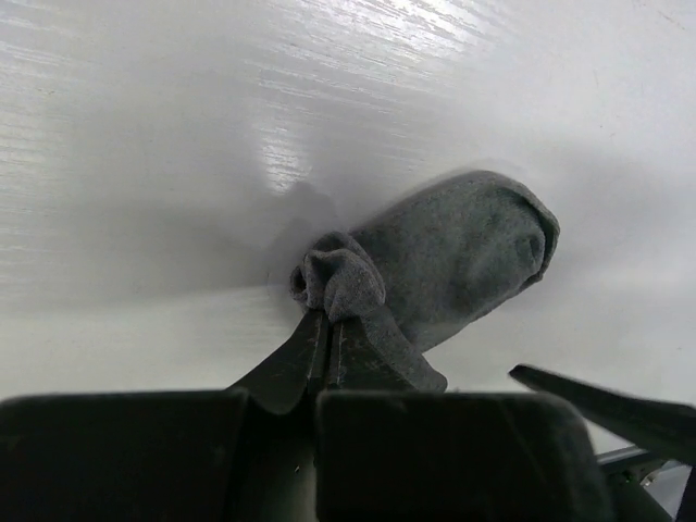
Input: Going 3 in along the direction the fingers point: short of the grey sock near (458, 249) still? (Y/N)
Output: N
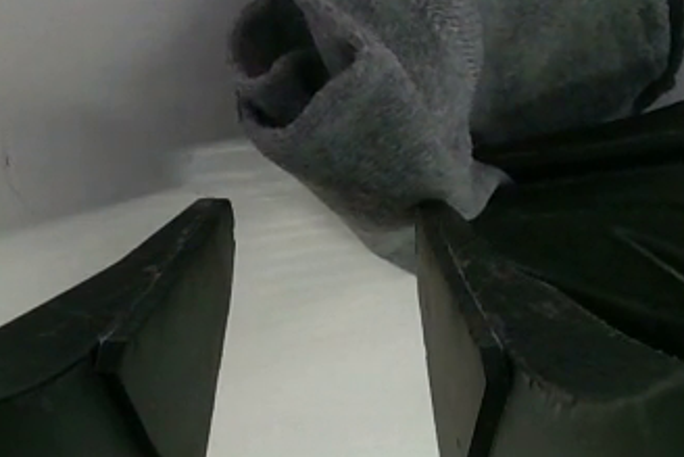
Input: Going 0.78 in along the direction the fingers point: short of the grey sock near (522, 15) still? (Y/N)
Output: Y
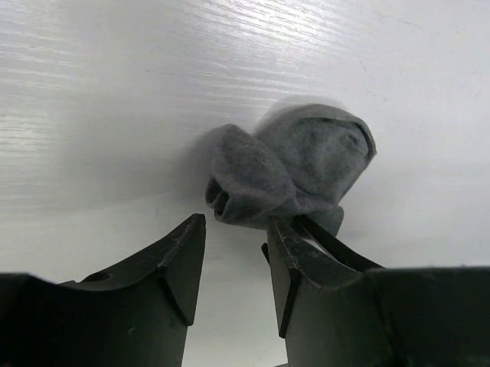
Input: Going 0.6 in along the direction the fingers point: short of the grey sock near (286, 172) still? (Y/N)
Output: Y
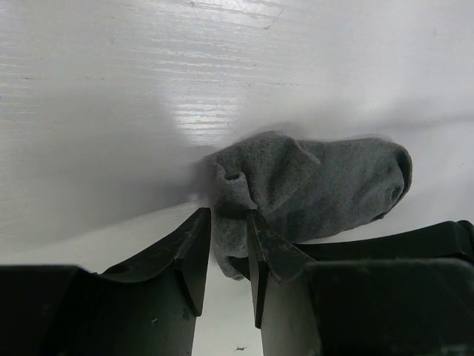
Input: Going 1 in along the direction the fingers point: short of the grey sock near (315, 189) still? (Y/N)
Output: Y
